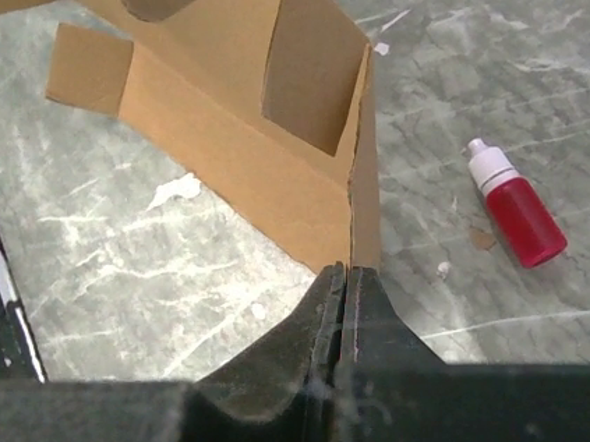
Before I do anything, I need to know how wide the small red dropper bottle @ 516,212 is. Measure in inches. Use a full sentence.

To grasp the small red dropper bottle @ 516,212, the gripper must open about 0.8 in.

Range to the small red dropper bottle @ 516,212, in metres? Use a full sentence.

The depth of the small red dropper bottle @ 516,212 is 0.244 m.

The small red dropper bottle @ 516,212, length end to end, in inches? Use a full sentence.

A ruler laid along the small red dropper bottle @ 516,212 would read about 2.4 in.

